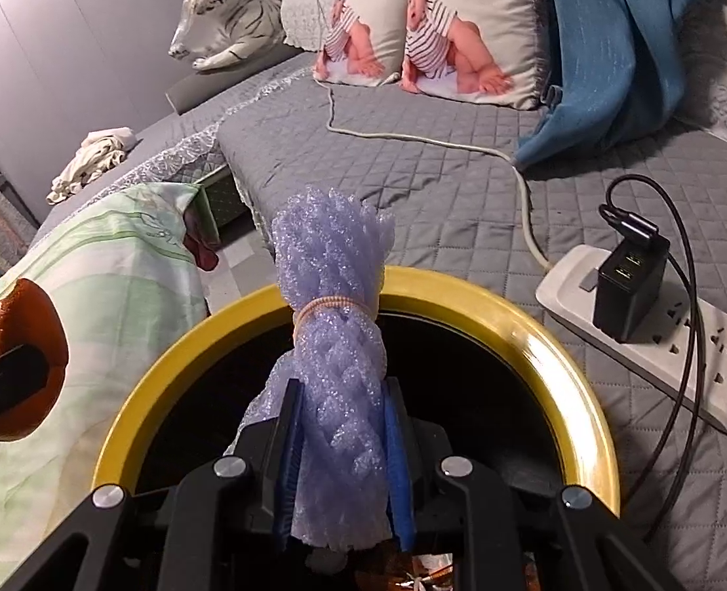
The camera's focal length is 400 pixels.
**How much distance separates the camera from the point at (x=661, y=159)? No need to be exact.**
Estimated at 0.40 metres.

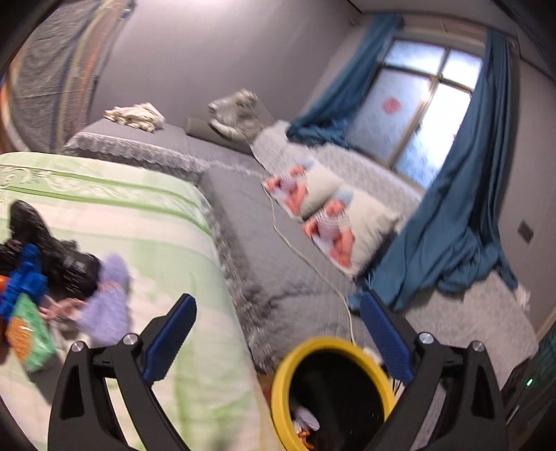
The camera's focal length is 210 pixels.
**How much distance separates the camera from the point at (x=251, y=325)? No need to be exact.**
Estimated at 0.61 metres.

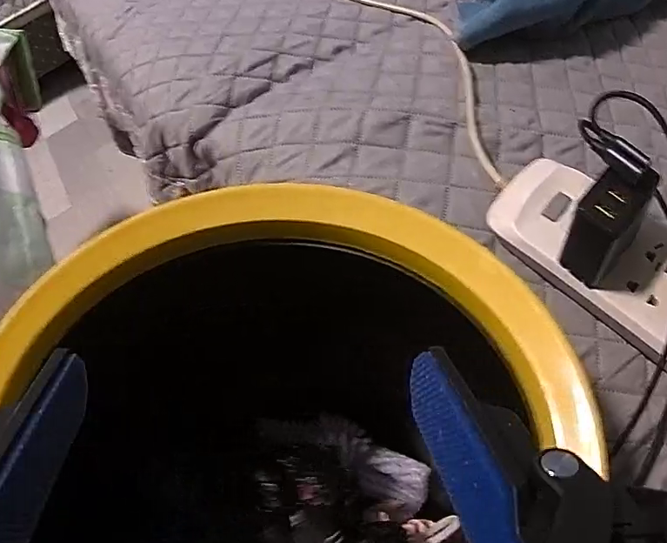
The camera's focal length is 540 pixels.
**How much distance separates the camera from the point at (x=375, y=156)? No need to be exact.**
Estimated at 0.40 metres.

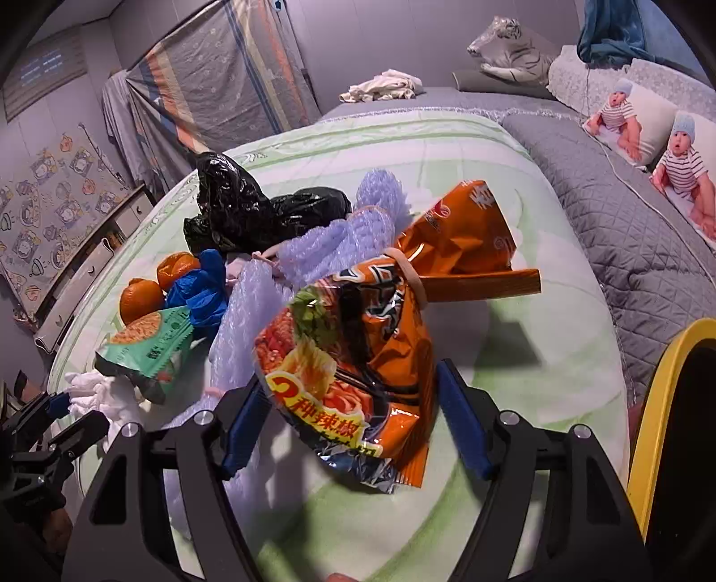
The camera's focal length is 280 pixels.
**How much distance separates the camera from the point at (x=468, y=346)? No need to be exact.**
Estimated at 0.12 metres.

